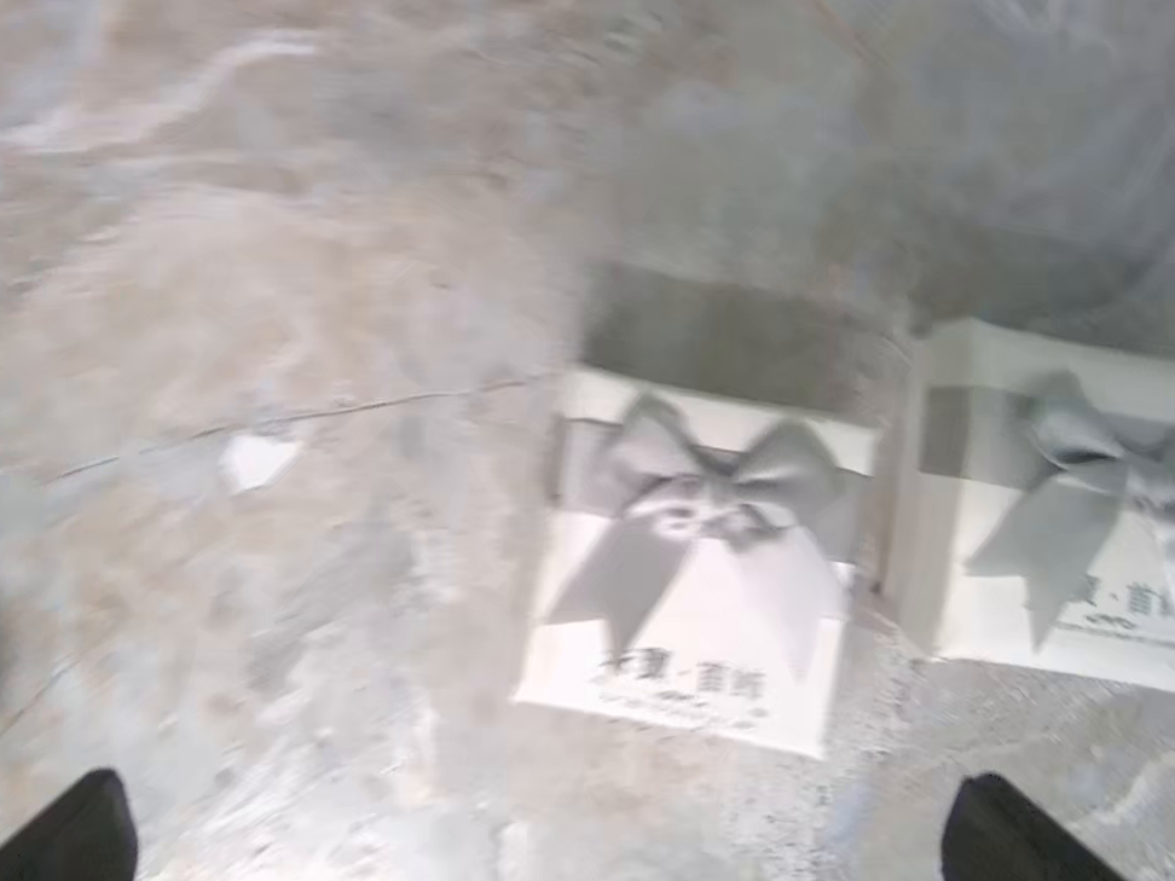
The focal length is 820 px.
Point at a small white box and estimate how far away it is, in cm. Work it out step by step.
Location: (719, 667)
Edge pixels: (547, 534), (849, 590)
Size in the image = √((849 − 547)² + (590 − 534)²) = 307 px
Physical size ≈ 7.1 cm
Distance = focal length × physical size ÷ size in the image = 820 × 7.1 ÷ 307 = 19.0 cm
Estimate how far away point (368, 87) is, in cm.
23.0
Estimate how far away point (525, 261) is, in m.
0.23
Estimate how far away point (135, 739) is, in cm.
21.9
